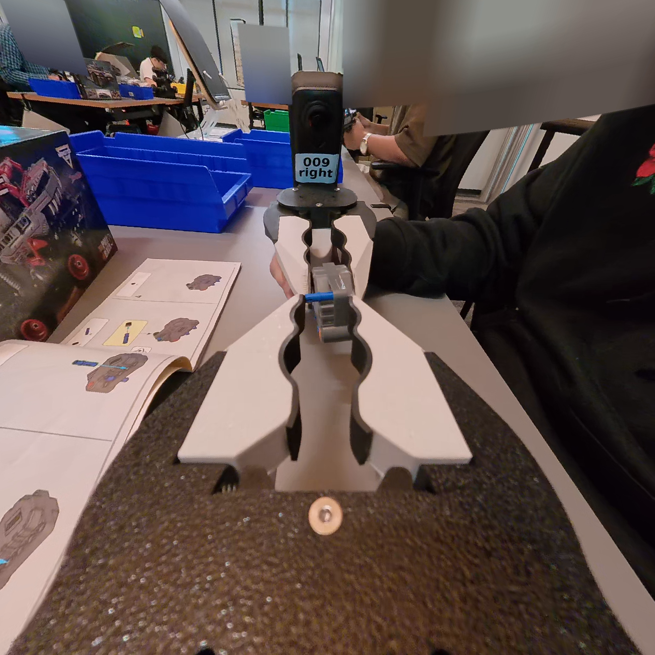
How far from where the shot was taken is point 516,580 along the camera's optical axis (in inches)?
1.68

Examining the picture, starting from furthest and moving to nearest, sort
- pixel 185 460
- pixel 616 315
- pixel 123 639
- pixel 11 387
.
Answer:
pixel 616 315 → pixel 11 387 → pixel 185 460 → pixel 123 639

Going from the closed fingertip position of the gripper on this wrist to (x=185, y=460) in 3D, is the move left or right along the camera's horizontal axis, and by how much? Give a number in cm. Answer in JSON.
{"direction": "left", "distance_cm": 3.3}

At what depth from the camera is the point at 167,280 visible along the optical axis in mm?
341

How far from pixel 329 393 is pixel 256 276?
20.7cm

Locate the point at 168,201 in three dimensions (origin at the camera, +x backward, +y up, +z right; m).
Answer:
(-0.422, 0.194, -0.244)

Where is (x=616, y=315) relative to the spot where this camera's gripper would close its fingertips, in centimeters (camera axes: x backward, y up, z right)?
(-7.6, -0.4, 24.1)

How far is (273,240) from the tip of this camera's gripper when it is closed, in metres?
0.084

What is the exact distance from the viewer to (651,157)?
225 mm

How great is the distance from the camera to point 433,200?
46.72 inches

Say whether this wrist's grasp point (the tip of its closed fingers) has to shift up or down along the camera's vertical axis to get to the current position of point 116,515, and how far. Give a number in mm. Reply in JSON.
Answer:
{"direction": "down", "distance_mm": 51}

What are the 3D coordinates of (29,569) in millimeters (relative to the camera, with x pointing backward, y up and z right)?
(-131, -116, -143)

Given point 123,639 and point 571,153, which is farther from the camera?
point 571,153

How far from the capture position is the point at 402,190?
113.9cm

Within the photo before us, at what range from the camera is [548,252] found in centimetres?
29.5

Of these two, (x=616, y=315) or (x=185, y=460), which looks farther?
(x=616, y=315)

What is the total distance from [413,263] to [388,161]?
2.846ft

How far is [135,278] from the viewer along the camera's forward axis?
338 millimetres

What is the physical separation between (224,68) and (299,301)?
6.926m

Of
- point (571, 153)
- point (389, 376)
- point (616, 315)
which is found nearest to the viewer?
point (389, 376)

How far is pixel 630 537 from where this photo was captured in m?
0.186

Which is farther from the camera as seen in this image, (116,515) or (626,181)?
(626,181)

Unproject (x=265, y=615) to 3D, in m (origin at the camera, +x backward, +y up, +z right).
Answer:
(-0.039, -0.041, -0.009)

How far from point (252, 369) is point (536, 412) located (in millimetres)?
279

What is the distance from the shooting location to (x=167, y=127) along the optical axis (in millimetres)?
3270

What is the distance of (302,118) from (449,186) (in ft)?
3.614

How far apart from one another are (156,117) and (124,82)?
474mm
